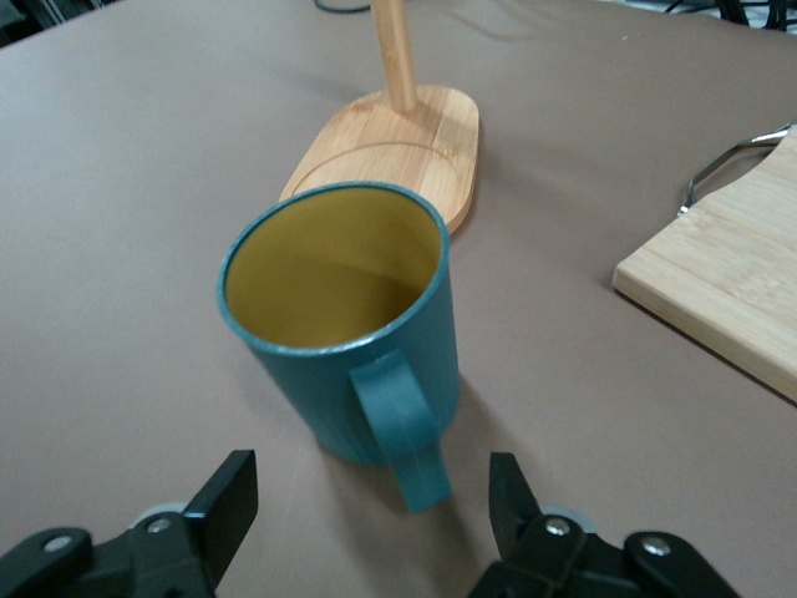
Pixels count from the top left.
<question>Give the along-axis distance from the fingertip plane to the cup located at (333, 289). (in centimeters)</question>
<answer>6.6 centimeters</answer>
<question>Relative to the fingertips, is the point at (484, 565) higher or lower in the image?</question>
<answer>lower</answer>
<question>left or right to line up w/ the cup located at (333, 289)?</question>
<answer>left</answer>
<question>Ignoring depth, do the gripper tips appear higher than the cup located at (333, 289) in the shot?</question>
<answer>no</answer>
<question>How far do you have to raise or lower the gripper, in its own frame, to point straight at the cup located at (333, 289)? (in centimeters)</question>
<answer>up: 6.3 centimeters</answer>
